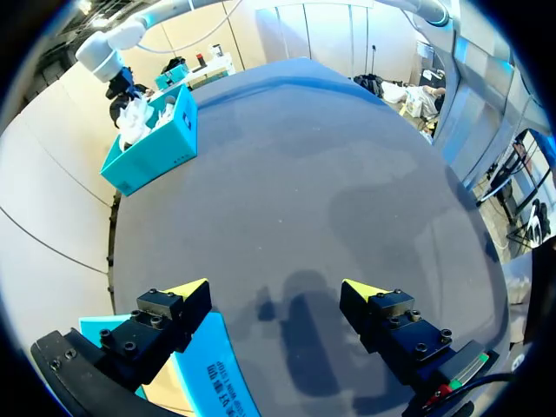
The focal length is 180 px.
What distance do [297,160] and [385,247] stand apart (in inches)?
10.13

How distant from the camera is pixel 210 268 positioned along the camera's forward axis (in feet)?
1.03

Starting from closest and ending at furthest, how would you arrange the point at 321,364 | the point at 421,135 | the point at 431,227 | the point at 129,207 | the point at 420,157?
the point at 321,364, the point at 431,227, the point at 420,157, the point at 421,135, the point at 129,207

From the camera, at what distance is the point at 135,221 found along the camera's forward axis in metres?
0.41

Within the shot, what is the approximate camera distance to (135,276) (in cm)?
32.9

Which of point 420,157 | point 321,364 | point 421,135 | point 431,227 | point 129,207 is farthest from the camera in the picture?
point 129,207

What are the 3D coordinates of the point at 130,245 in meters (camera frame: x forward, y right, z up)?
(0.374, -0.391, -0.087)

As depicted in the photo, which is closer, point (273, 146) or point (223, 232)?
point (223, 232)

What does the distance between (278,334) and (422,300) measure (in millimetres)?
257

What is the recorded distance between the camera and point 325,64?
65.60 inches

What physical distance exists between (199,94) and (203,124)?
0.37m

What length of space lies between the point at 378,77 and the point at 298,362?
2767 mm

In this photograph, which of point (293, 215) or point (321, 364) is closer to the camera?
point (321, 364)

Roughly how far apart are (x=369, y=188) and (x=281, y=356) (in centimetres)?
34.8

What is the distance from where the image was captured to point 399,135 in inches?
15.42

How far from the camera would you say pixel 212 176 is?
1.377 feet

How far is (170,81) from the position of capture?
3.914 feet

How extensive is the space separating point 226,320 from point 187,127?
19.75 inches

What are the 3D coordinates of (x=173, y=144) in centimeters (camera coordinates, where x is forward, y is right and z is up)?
(40.8, -27.2, 18.1)

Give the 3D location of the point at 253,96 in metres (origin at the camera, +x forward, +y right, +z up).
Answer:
(0.590, -0.087, 0.437)

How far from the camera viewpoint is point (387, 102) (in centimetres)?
170.2

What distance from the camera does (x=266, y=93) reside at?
0.59 metres

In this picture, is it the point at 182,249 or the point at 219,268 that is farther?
the point at 182,249
